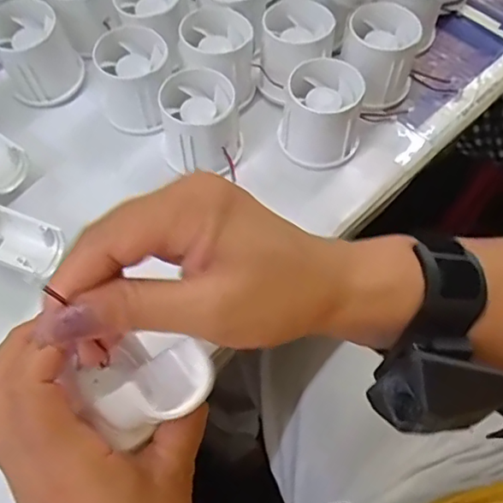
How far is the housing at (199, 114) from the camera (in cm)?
38.5
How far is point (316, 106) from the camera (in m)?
0.363
